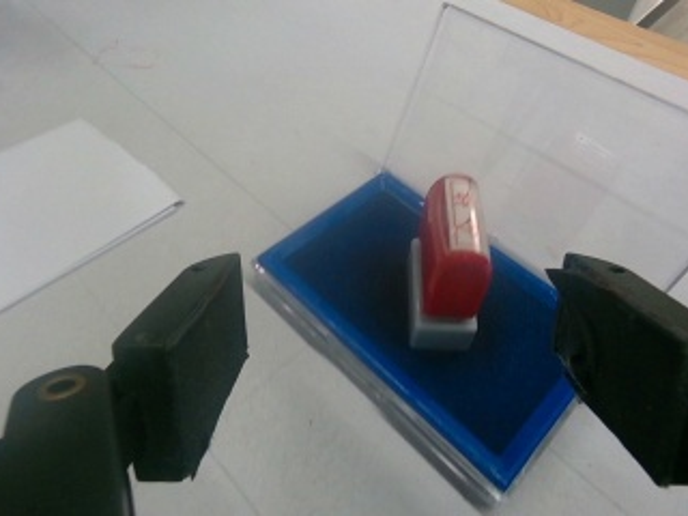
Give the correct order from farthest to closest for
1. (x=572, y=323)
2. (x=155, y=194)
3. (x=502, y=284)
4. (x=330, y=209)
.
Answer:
(x=155, y=194) > (x=330, y=209) > (x=502, y=284) > (x=572, y=323)

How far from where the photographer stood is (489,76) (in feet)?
0.672

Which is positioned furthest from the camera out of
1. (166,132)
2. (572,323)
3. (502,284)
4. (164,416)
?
(166,132)

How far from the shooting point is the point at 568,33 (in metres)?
0.366

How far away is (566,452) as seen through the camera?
17.6 cm

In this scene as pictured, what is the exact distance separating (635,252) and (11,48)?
0.420 m

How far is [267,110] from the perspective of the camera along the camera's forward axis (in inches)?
11.83

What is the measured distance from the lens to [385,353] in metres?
0.182

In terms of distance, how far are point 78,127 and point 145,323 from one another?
266 mm

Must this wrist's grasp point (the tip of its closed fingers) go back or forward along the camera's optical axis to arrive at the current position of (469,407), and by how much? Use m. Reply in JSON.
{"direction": "forward", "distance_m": 0.057}

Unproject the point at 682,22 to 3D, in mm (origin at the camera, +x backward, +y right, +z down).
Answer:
(-1528, 1144, -796)

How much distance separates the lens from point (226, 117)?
296mm

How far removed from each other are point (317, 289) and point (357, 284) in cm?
1.8

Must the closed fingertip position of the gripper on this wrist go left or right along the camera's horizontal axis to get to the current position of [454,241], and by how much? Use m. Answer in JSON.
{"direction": "right", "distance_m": 0.023}

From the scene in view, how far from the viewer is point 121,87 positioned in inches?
12.43

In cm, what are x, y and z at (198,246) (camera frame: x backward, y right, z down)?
(-23.3, -7.1, -0.6)

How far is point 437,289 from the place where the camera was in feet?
0.520

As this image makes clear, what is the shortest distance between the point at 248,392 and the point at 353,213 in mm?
95

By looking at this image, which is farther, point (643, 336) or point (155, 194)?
point (155, 194)

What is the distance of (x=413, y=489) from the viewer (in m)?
0.167

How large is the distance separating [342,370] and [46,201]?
7.17 inches

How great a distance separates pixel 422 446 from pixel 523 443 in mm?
36

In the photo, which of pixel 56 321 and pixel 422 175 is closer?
pixel 56 321

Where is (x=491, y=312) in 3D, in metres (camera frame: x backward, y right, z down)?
(-0.194, 0.062, 0.023)

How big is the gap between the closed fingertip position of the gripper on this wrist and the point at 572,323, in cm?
4.0

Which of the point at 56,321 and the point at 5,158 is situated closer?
the point at 56,321

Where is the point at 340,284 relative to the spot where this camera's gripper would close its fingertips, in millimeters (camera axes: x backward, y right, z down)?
(-90, -14, 5)
